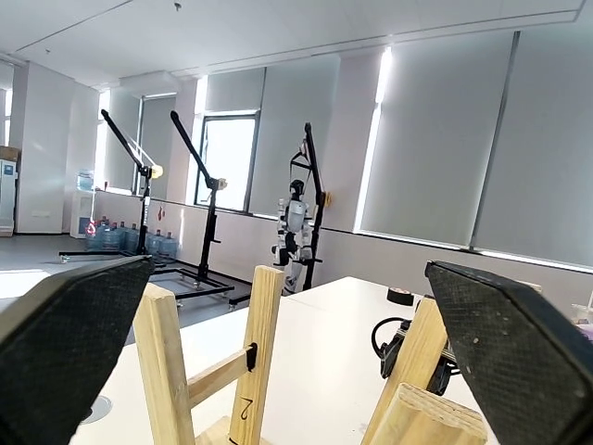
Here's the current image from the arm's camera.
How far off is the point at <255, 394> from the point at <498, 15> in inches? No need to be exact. 115 in
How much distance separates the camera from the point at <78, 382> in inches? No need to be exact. 3 in
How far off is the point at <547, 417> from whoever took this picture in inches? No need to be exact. 2 in
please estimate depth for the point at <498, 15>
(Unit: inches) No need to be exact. 79 in
